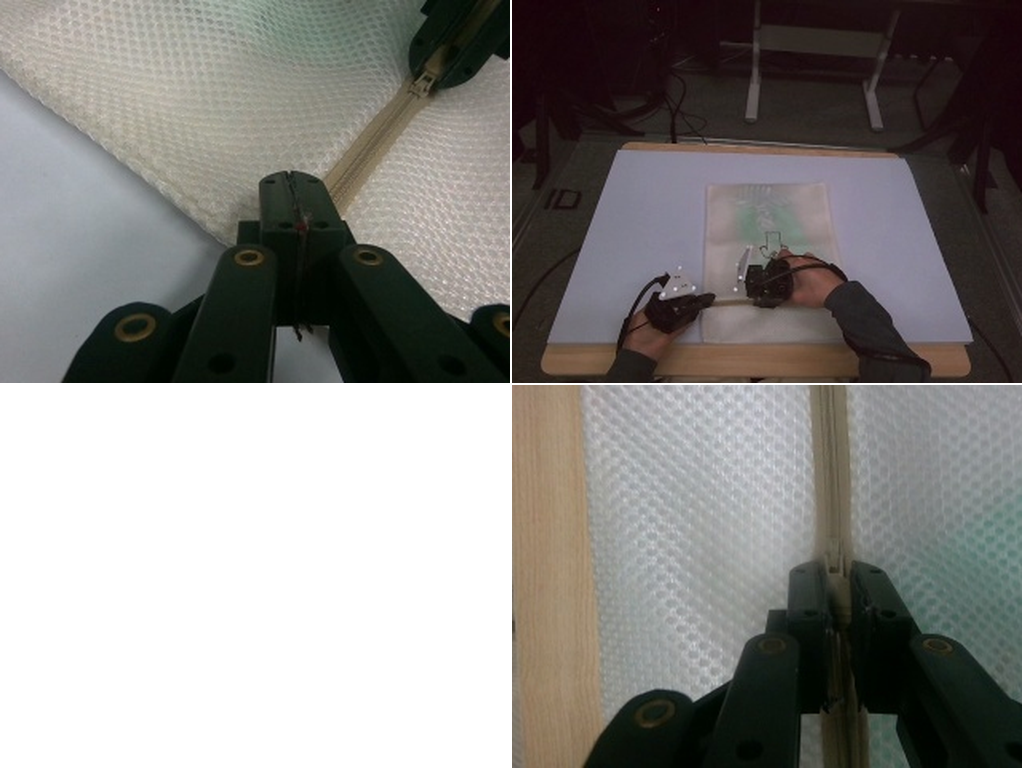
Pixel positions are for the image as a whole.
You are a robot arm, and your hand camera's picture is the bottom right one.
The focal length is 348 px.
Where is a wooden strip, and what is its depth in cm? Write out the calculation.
Position in the image: (542, 583)
Edges: (514, 578), (592, 573)
Apparent size = √((592 - 514)² + (578 - 573)²) = 78 px
Physical size ≈ 3.3 cm
Distance = focal length × physical size / apparent size = 348 × 3.3 / 78 = 14.7 cm
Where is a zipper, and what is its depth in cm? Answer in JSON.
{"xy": [829, 464], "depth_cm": 10.0}
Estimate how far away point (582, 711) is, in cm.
14.3
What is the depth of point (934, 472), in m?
0.12
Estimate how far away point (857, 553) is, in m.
0.10
